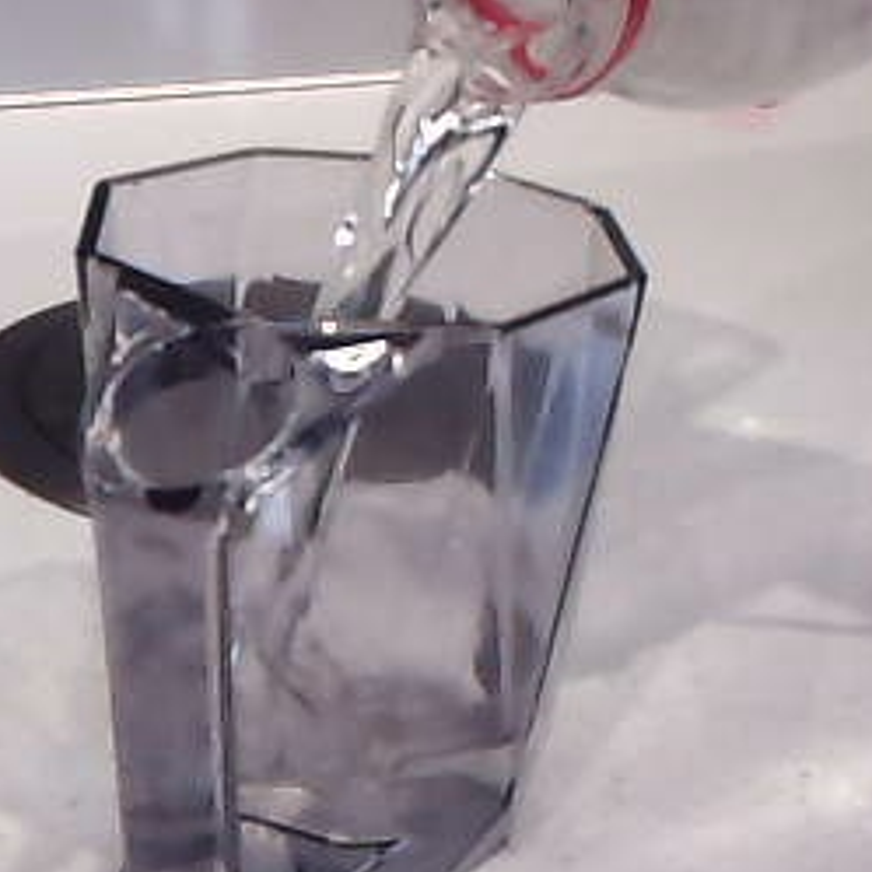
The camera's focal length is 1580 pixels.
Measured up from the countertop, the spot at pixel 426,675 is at 4.8 cm.
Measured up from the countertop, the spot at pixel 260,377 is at 9.7 cm.
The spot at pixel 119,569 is 7.9 cm above the countertop.
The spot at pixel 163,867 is 3.3 cm above the countertop.
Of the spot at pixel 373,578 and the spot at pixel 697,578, the spot at pixel 697,578 is lower.
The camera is 17.3 cm above the countertop.
